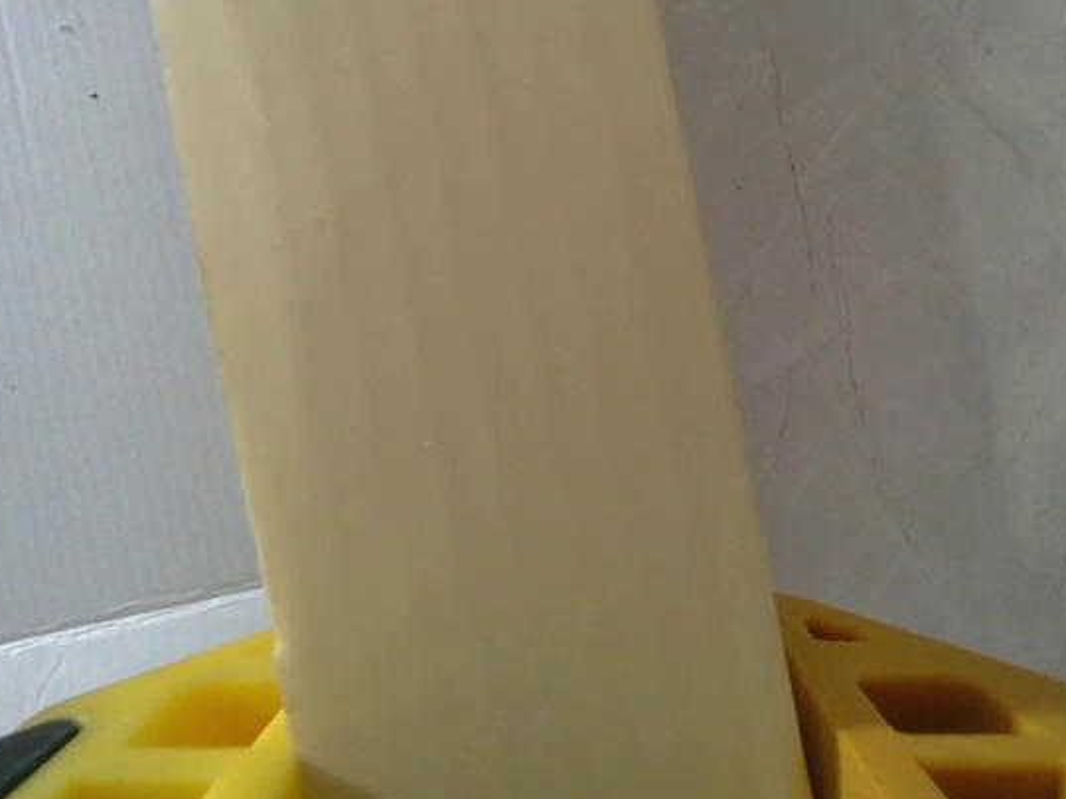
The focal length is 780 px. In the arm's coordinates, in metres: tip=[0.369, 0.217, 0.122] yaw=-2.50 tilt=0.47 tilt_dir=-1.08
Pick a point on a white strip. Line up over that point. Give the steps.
White strip: pixel (2, 683)
Where the gripper would land: (573, 642)
Offset right in the image ≈ -0.140 m
Offset up in the image ≈ -0.048 m
Image right, in the arm's axes = (cos(yaw), sin(yaw)) = (cos(-2.50), sin(-2.50)) = (-0.801, -0.598)
Image up, in the arm's axes = (-sin(yaw), cos(yaw)) = (0.598, -0.801)
Move = offset right × image right + offset up × image up = -0.140 × (-0.801, -0.598) + (-0.048) × (0.598, -0.801) = (0.083, 0.122) m
New position = tip + move = (0.369, 0.217) + (0.083, 0.122) = (0.452, 0.339) m
Length of the move = √(0.083² + 0.122²) = 0.148 m
Lined up already (within 0.02 m)? 0.148 ≥ 0.02, so no
